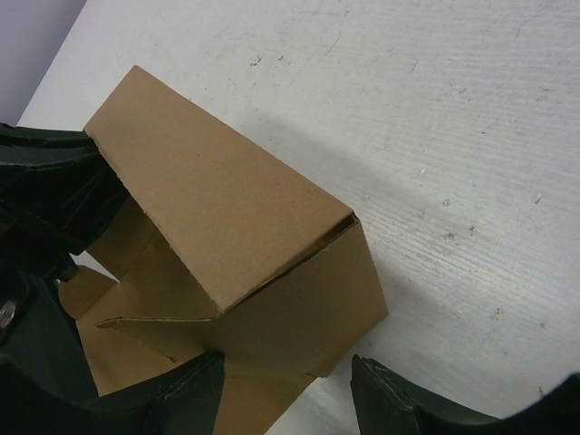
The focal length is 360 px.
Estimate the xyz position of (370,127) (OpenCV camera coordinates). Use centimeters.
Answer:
(4.6, -5.0, 20.1)

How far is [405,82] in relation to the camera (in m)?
0.197

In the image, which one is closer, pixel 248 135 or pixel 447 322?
pixel 447 322

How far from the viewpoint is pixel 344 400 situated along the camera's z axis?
16.7cm

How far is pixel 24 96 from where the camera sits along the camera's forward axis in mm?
595

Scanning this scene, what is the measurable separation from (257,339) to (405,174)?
0.115 metres

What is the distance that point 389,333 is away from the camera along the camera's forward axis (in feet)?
0.542

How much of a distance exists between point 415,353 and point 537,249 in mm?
67

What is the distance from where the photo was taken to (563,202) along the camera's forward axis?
144mm

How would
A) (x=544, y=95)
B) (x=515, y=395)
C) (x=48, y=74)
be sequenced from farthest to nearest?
(x=48, y=74), (x=544, y=95), (x=515, y=395)

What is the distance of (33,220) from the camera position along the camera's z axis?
183mm

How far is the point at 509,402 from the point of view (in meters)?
0.135

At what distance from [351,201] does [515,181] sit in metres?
0.077

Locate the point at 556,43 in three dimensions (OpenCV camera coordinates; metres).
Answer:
(0.124, -0.079, 0.162)

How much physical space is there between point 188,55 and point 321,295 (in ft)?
0.944

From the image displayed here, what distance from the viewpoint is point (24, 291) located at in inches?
6.32

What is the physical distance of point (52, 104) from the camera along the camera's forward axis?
46.2 centimetres

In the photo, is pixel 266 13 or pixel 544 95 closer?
pixel 544 95

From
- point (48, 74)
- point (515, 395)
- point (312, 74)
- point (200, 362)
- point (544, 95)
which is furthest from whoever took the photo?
point (48, 74)

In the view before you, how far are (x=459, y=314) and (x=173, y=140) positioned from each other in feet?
0.460

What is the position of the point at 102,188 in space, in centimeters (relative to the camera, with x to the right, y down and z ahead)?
(-10.8, -1.6, 20.7)

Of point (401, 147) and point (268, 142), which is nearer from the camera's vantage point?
point (401, 147)

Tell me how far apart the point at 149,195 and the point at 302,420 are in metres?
0.131
